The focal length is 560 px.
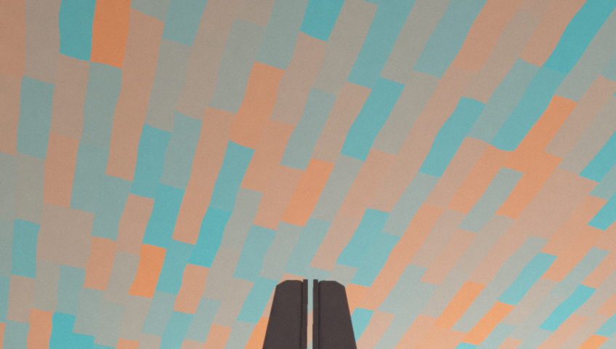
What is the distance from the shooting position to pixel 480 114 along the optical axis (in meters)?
0.26

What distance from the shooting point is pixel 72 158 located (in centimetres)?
26.4

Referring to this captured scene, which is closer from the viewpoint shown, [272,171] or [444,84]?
[444,84]

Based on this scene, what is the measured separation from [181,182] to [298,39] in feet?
0.31

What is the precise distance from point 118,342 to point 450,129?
0.24 metres

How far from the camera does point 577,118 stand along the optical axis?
0.26 metres

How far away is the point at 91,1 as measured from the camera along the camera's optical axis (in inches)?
8.59

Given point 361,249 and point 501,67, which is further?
point 361,249

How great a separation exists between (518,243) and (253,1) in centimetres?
19.3

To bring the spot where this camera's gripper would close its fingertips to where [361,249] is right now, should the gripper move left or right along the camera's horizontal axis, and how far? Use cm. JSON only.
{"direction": "right", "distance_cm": 2.9}

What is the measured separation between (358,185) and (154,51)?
0.12 meters

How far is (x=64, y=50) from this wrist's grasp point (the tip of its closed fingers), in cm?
16.7

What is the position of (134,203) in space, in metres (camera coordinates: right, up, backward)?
(-0.087, -0.015, -0.282)

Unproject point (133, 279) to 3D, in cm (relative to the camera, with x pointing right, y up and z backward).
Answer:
(-9.8, -5.9, -31.6)

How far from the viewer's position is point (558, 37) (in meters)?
0.23

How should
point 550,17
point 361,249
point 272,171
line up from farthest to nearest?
point 361,249 → point 272,171 → point 550,17

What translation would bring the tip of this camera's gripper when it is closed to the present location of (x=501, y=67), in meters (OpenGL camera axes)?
(0.082, 0.070, -0.120)

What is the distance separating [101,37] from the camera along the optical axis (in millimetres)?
228

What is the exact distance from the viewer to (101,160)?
10.44 inches

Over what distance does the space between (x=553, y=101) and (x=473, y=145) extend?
0.04 metres

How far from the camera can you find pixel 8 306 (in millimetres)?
328

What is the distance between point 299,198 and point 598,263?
0.580 ft

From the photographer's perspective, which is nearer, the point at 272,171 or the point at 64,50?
the point at 64,50

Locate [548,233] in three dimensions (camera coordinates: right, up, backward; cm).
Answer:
(13.0, -3.2, -30.3)

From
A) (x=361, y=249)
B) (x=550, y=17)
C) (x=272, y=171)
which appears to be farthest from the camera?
(x=361, y=249)

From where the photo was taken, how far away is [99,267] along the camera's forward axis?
310 mm
